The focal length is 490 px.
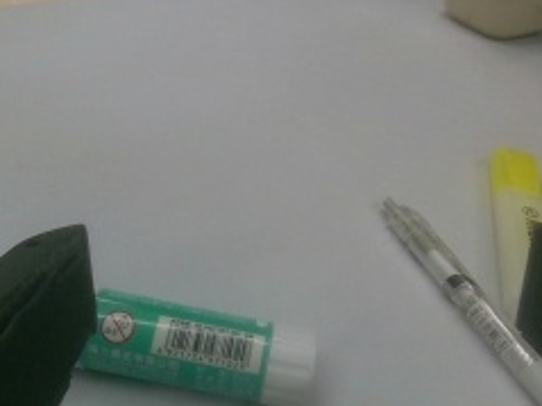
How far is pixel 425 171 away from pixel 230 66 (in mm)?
151

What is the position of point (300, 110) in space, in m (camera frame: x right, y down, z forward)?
(0.018, -0.057, 0.306)

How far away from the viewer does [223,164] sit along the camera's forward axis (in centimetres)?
25.5

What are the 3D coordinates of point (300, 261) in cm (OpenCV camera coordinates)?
(1.2, 2.5, 21.0)

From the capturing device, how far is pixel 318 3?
1.501ft

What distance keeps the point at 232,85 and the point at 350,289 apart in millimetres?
172

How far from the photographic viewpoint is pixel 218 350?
144 mm

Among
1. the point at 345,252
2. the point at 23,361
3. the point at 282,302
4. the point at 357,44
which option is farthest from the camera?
the point at 357,44

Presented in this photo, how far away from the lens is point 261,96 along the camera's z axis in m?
0.31

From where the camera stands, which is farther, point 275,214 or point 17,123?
point 17,123

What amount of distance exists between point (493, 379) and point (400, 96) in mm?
209

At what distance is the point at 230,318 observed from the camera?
15.3cm

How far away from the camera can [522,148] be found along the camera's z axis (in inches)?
11.94

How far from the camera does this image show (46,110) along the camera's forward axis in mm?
274

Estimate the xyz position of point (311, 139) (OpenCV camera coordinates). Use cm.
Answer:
(2.3, -3.6, 28.3)

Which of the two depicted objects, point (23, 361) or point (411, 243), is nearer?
point (23, 361)

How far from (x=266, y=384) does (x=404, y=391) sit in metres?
0.06

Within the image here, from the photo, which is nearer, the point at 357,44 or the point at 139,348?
the point at 139,348

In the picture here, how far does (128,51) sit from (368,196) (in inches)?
7.87

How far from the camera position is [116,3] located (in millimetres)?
401

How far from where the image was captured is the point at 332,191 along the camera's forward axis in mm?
249

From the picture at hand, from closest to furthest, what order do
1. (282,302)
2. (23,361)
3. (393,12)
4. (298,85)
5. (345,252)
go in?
(23,361)
(282,302)
(345,252)
(298,85)
(393,12)

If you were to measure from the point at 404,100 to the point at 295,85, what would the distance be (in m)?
0.07
